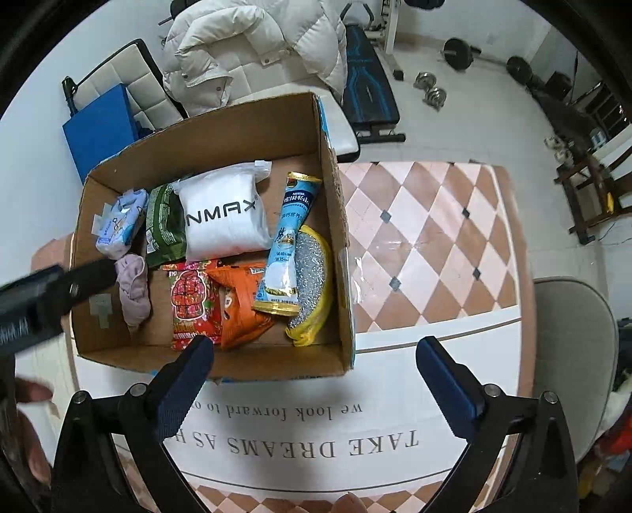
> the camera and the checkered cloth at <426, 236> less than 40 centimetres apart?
Yes
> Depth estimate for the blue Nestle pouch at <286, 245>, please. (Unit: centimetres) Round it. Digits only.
23
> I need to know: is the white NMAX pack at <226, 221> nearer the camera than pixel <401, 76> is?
Yes
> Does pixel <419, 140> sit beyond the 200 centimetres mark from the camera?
No
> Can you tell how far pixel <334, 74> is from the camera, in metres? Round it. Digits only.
0.60
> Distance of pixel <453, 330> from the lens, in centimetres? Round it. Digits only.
26
